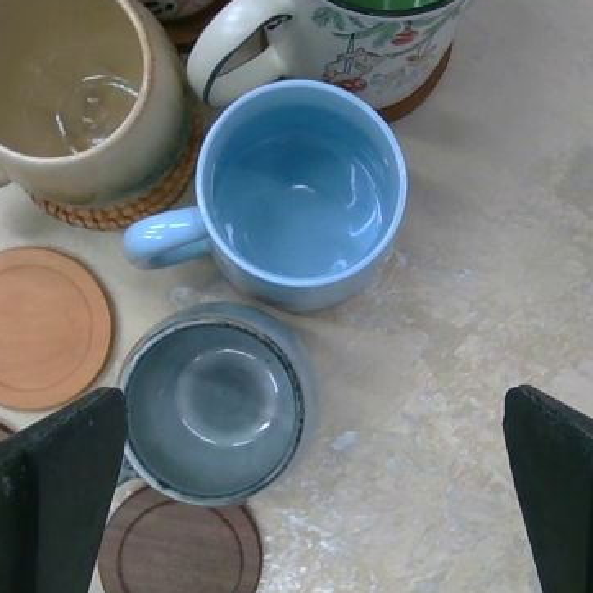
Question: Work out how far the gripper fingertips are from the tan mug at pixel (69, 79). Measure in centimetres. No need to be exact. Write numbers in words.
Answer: Twenty-six centimetres

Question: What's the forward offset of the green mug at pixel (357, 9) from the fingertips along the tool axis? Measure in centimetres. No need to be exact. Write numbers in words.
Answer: Seventeen centimetres

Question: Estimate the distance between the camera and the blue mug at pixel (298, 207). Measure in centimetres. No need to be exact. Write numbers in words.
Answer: Thirty-six centimetres

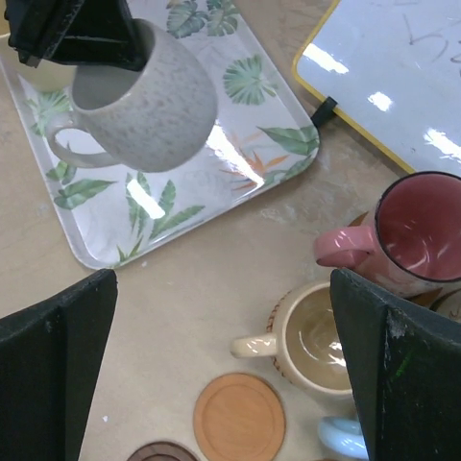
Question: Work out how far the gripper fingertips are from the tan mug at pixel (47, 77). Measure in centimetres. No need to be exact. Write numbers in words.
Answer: Forty-five centimetres

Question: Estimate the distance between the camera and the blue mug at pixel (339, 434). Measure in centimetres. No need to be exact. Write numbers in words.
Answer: Twenty-nine centimetres

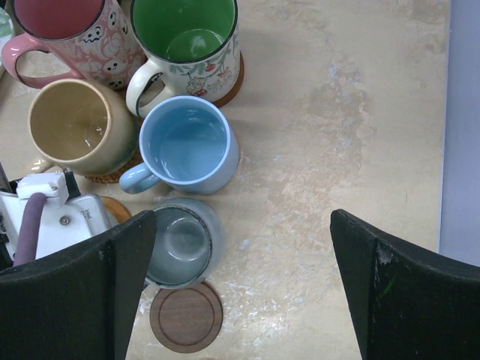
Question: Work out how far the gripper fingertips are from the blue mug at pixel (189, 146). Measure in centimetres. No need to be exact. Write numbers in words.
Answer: Twenty-four centimetres

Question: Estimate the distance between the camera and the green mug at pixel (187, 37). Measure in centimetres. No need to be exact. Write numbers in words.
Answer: Thirty-seven centimetres

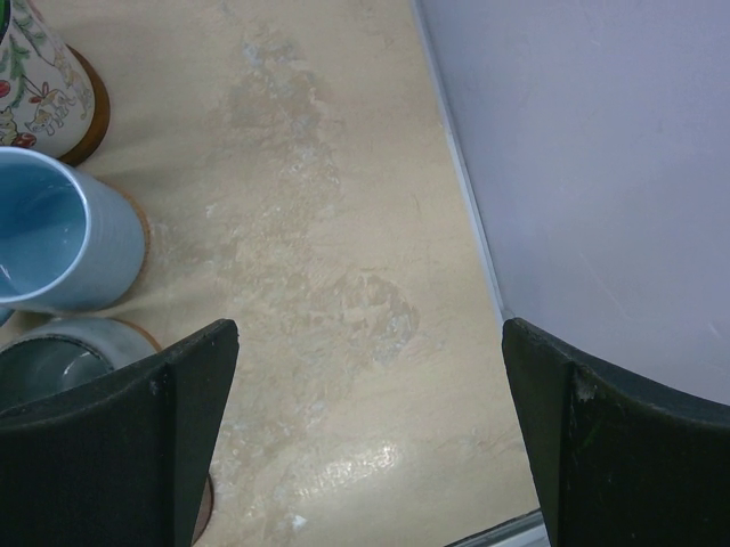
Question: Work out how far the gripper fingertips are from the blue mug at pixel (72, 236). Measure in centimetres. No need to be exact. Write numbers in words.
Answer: Twenty-nine centimetres

